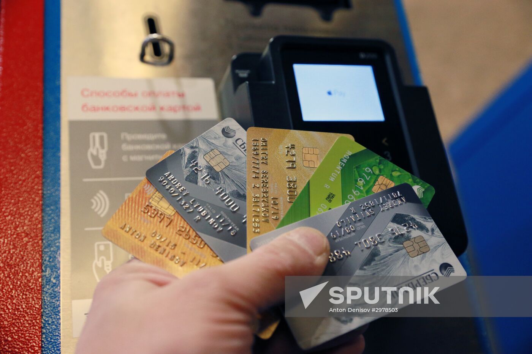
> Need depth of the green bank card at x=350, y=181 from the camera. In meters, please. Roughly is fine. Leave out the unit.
0.34
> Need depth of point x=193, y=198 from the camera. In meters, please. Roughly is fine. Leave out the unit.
0.32
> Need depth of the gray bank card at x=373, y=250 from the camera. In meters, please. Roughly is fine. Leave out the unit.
0.31
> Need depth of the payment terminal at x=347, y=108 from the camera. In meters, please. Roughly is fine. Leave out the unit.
0.38
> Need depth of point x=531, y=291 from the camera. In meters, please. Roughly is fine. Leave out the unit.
0.45
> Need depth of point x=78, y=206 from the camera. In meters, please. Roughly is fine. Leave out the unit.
0.38
